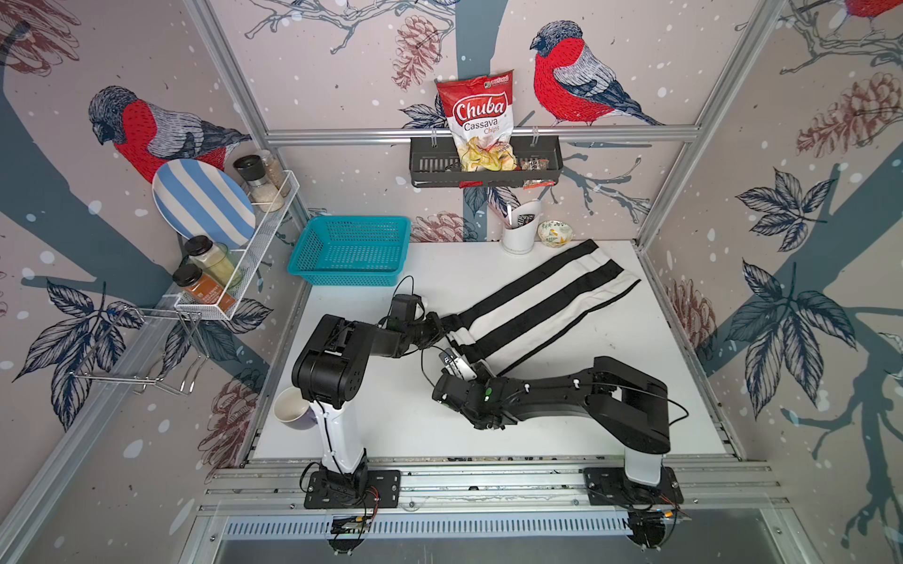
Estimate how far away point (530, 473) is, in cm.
78.2
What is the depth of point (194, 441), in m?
0.740
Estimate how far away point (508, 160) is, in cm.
90.0
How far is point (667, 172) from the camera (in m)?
1.078
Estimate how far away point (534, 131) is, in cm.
92.8
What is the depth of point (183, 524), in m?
0.696
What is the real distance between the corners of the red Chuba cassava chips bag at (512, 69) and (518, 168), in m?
0.227
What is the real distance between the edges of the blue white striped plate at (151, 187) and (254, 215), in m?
0.195
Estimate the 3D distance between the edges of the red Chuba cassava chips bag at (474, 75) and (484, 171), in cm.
21.9
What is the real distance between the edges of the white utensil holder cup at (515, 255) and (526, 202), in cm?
18.4
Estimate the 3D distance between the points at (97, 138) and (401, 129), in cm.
62.0
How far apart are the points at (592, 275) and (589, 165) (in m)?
0.350
